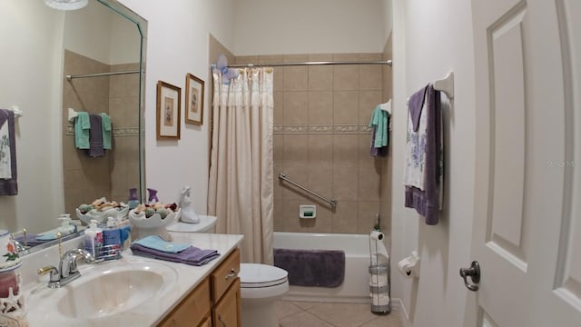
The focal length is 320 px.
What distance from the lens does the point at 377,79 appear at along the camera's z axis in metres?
3.38

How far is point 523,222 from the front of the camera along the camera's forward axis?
80 cm

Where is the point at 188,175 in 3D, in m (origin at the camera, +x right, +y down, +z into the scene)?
(-0.76, 0.09, 2.39)

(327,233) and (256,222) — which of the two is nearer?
(256,222)

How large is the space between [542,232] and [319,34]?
10.4 ft

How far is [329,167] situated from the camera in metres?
3.49

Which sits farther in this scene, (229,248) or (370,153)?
(370,153)

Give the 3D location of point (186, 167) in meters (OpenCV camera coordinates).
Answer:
(-0.76, 0.03, 2.36)

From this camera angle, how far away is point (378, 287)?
2643mm

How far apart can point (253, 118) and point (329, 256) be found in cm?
137

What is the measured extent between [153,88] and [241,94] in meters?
0.93

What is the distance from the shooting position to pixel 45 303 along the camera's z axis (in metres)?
0.95

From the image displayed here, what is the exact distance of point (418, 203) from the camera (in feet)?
5.68

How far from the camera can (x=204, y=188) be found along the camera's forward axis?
270 centimetres

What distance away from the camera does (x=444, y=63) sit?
62.9 inches

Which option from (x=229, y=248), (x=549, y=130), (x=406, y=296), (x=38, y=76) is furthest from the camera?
(x=406, y=296)

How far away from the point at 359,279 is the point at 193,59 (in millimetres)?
2273

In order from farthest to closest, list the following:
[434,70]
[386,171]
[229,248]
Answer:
1. [386,171]
2. [434,70]
3. [229,248]

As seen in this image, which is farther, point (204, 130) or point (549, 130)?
point (204, 130)

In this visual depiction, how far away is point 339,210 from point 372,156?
2.21 ft

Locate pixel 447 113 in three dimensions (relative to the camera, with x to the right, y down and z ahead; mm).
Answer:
(771, -248, 1583)

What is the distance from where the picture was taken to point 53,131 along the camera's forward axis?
1.23 metres

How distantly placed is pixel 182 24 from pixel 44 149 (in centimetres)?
138
